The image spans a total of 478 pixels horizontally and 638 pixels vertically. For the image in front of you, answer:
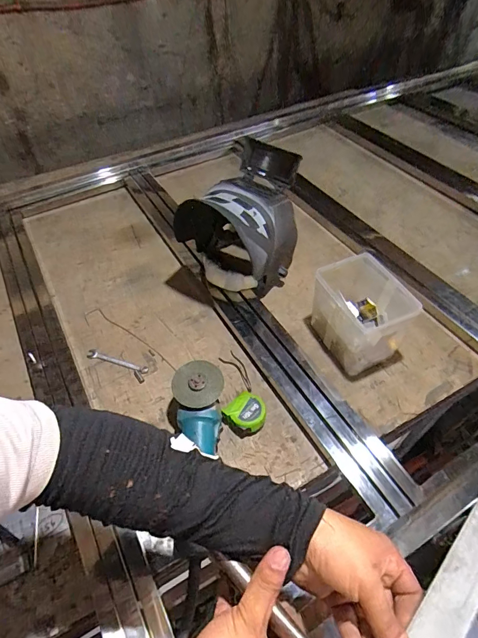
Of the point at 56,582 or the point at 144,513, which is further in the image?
the point at 56,582

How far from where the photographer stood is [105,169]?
1.098 m

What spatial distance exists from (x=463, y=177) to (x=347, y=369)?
0.831 metres

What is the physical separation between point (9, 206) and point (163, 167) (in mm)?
460

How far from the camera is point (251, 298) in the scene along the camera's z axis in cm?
83.7

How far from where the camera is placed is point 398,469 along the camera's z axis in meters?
0.583

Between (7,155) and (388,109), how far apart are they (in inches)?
57.04

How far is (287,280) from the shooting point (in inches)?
35.41

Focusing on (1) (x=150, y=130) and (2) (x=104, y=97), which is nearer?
(2) (x=104, y=97)

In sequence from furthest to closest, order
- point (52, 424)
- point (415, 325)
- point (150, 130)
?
1. point (150, 130)
2. point (415, 325)
3. point (52, 424)

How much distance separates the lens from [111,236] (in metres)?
1.005

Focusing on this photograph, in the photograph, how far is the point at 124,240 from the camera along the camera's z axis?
994 mm

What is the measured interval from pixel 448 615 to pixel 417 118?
5.075 ft

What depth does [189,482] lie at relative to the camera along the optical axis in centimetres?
34.3

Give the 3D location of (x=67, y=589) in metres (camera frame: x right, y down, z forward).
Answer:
(-0.241, 0.378, 0.526)

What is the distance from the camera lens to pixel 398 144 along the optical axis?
4.157ft

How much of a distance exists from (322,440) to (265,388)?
5.84 inches

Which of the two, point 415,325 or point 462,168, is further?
point 462,168

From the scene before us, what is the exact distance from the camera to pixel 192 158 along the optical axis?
1.231m

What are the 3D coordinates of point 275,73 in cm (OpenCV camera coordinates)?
(24.5, -163.6, 250.3)

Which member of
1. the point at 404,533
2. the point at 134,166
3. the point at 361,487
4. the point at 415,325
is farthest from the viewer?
the point at 134,166

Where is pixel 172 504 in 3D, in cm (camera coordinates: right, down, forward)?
(-5.9, 16.5, 33.5)

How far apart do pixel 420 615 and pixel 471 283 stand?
0.731m
